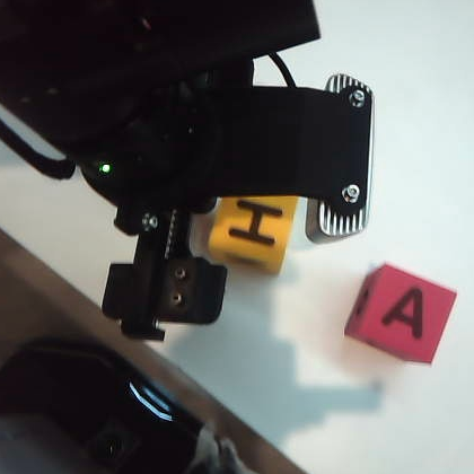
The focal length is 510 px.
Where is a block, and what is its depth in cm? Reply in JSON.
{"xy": [401, 310], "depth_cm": 32.8}
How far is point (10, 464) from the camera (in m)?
0.667
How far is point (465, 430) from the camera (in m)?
0.367
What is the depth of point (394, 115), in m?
0.406
